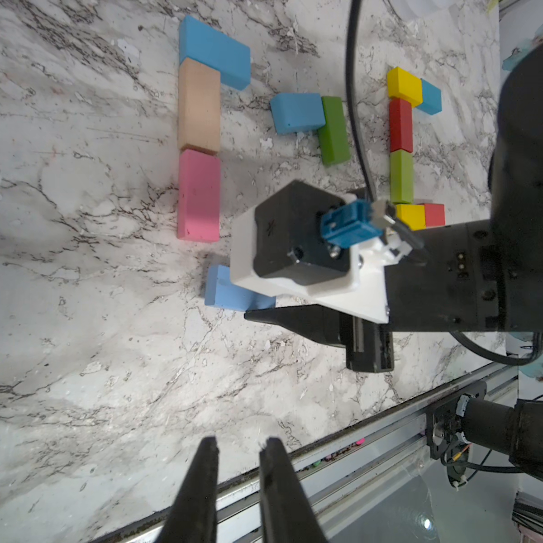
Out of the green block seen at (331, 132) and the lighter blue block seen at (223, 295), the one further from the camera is the green block.
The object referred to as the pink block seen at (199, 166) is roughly 6 centimetres long.
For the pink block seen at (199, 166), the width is 3 centimetres.
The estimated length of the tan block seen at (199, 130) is 6 centimetres.
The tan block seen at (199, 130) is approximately 3 centimetres in width.
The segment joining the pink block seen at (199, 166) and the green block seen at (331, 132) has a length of 16 centimetres.
